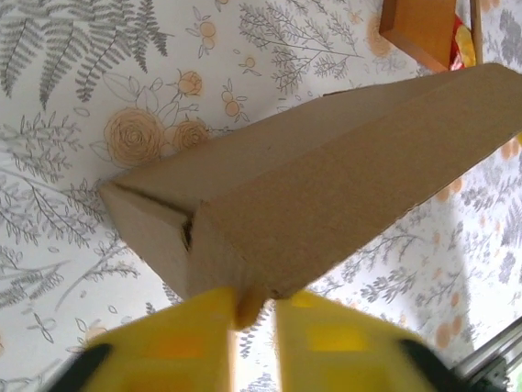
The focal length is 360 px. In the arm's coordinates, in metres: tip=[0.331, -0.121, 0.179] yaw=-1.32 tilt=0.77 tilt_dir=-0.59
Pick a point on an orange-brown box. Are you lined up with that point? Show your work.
Orange-brown box: pixel (421, 6)
Spot straight below the gripper: (222, 287)
Error right in the picture ~ 0.336 m
Error up in the picture ~ 0.230 m
Picture right, in the arm's axes = (cos(yaw), sin(yaw)) = (cos(-1.32), sin(-1.32)) = (0.248, -0.969)
Picture up, in the arm's axes = (-sin(yaw), cos(yaw)) = (0.969, 0.248)
Move = error right * picture right + error up * picture up = 0.336 * (0.248, -0.969) + 0.230 * (0.969, 0.248) = (0.306, -0.269) m
Goal = tip + move = (0.331, -0.121) + (0.306, -0.269) = (0.637, -0.390) m
Length of the move = sqrt(0.306**2 + (-0.269)**2) = 0.407 m
Lined up (within 0.02 m)? 0.407 >= 0.02, so no
